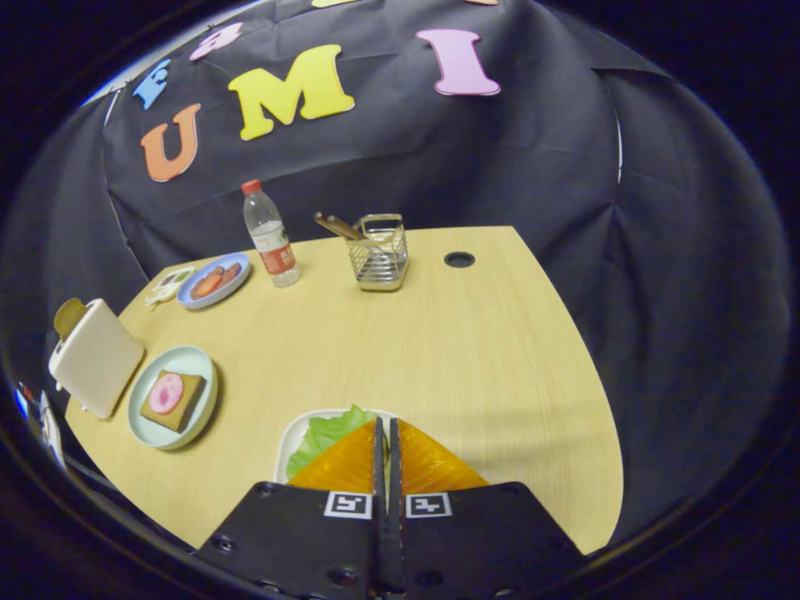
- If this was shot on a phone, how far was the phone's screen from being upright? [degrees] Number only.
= 40
